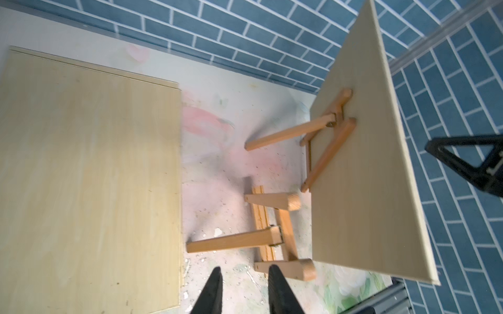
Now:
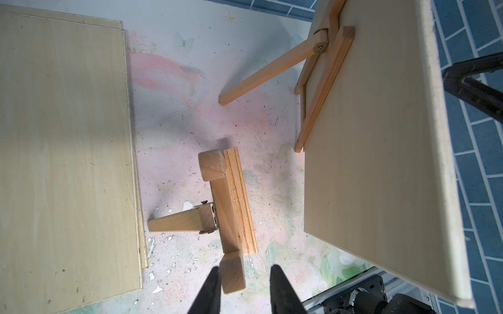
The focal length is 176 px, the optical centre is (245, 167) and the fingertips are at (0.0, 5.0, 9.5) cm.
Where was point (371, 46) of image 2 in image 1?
[368, 135]
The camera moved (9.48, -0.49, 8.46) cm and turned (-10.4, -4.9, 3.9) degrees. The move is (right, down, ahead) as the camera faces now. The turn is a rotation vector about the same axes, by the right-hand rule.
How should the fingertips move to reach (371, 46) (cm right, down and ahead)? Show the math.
In image 1: (368, 135)
Lens distortion: small, but non-square pixels can throw off triangulation
Depth by eye: about 16.4 cm
Right of the camera: about 11.7 cm
Down from the camera: about -10.6 cm
From the fingertips = (right, down, depth) - fingertips = (11.7, -10.6, 16.4) - (0.0, 5.0, 9.5) = (11.7, -15.6, 6.9) cm
Would the fingertips close on that exact spot? no
